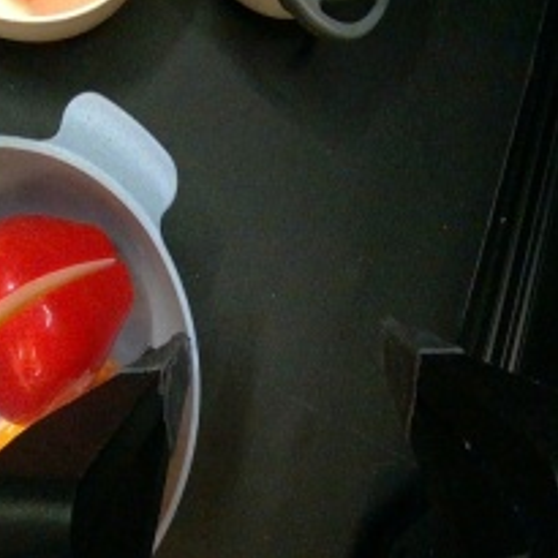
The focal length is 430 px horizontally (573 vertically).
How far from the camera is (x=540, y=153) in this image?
0.33m

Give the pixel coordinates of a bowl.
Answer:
(151, 254)

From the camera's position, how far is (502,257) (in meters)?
0.31

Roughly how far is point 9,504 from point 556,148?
38.7cm

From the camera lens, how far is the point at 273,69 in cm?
26.1

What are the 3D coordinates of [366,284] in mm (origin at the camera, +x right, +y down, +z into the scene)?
(56, 3, 277)

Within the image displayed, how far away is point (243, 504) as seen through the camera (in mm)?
248

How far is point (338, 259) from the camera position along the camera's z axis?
27.1 cm

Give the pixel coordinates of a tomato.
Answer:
(31,314)

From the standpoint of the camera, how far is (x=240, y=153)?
252mm

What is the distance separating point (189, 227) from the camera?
0.24 meters

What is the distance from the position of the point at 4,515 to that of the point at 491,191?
13.07 inches

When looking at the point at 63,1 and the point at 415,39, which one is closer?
the point at 63,1

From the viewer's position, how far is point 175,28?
239 mm

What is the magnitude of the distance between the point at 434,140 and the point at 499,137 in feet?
0.20

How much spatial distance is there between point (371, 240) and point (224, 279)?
9.9 cm

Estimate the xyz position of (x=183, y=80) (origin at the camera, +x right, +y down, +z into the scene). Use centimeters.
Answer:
(-5.4, -8.3, 24.0)
